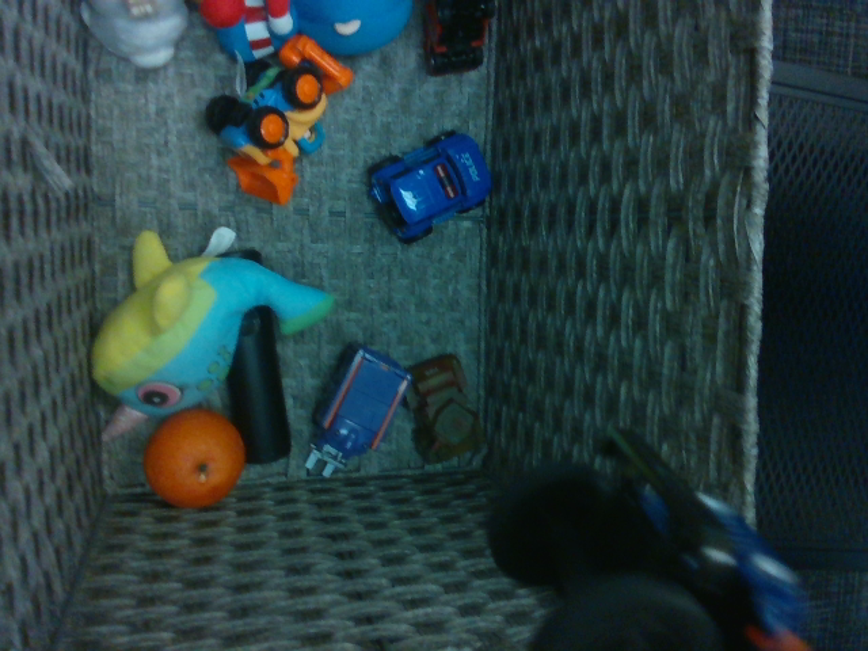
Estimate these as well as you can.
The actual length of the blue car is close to 3.3 inches.
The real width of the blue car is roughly 2.2 inches.
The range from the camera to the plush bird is 21.2 inches.
